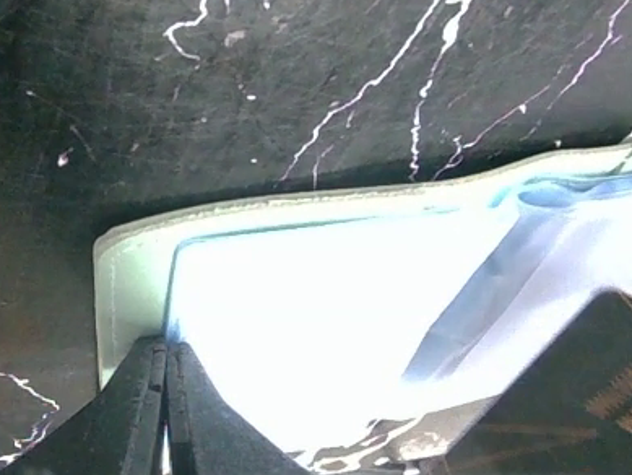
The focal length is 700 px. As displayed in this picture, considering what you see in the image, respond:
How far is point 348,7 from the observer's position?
0.095 meters

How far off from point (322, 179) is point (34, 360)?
6.8 centimetres

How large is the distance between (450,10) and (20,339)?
0.093m

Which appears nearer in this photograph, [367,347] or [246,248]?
[246,248]

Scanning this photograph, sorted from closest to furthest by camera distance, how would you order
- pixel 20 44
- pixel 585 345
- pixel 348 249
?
1. pixel 20 44
2. pixel 348 249
3. pixel 585 345

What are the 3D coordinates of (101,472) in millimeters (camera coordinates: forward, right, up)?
(74, -24, -26)

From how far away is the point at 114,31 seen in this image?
8.3 cm

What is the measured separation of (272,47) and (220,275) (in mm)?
45

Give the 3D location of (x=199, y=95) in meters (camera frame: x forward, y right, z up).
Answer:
(0.097, -0.016, 0.020)

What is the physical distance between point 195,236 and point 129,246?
11 mm

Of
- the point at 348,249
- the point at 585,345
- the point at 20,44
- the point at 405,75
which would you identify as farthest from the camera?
the point at 585,345

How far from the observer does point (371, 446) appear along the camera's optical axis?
0.825 feet

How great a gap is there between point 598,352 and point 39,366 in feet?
0.371

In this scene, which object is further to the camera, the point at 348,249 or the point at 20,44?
the point at 348,249

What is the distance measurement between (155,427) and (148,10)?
5.6cm

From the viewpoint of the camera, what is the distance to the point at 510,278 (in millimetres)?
163

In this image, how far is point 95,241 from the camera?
0.112 m

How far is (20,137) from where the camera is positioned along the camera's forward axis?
89 millimetres

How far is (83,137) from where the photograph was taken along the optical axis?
0.308ft

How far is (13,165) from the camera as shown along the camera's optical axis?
0.304ft

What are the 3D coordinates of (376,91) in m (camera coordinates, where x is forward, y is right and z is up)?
(0.110, 0.008, 0.022)

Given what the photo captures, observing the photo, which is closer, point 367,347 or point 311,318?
point 311,318

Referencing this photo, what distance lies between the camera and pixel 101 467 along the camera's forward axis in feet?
0.250
